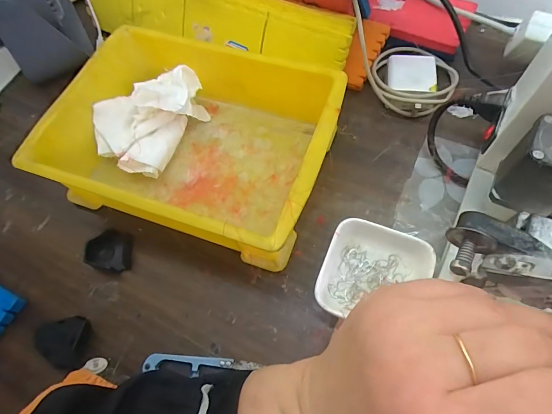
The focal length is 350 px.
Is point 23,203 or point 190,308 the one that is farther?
point 23,203

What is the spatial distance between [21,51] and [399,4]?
0.428 metres

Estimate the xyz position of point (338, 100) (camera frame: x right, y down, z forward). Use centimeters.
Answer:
(5.3, -9.0, 29.7)

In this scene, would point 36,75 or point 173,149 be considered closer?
point 173,149

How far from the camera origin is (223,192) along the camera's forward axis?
0.350 metres

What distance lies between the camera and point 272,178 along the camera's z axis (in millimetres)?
353

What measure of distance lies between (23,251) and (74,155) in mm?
101

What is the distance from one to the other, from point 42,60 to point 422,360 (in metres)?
0.483

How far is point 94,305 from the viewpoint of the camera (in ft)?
1.043

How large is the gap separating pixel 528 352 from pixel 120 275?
0.314 m

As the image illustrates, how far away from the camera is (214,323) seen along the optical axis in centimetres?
30.2

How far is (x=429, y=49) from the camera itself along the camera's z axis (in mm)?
390

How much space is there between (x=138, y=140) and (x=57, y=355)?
0.203 metres

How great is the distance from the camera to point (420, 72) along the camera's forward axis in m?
0.362

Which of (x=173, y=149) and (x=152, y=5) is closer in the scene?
(x=173, y=149)

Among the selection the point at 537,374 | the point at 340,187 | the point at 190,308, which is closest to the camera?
the point at 537,374

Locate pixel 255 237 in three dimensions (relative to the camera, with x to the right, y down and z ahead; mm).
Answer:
(-15, 22, 254)

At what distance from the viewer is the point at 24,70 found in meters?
0.411

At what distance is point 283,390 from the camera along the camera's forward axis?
18.4cm

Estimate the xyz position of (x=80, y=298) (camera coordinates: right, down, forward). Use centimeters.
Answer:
(-17.2, 8.1, 31.8)

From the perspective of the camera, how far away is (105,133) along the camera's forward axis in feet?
1.188

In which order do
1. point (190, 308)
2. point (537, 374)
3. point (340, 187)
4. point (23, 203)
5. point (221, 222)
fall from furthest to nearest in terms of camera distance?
point (23, 203)
point (340, 187)
point (190, 308)
point (221, 222)
point (537, 374)

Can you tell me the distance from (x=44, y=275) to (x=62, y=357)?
2.99 inches
